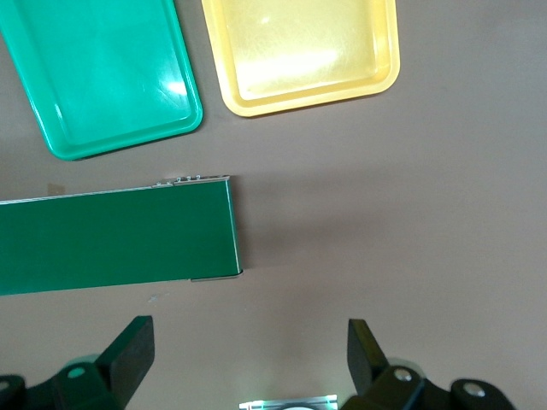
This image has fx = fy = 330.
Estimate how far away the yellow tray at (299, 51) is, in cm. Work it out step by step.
Physical size ≈ 27.3 cm
Opposite edges: (213, 58), (399, 58)
Size in the image = 399 − 213 = 186 px
Distance = focal length × physical size ÷ size in the image = 330 × 27.3 ÷ 186 = 48.4 cm
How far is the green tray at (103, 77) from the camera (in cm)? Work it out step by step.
Physical size ≈ 25.2 cm
Opposite edges: (22, 84), (185, 44)
Size in the image = √((185 − 22)² + (84 − 44)²) = 168 px
Distance = focal length × physical size ÷ size in the image = 330 × 25.2 ÷ 168 = 49.5 cm
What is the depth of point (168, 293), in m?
0.605
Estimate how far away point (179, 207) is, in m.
0.493
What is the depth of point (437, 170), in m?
0.546
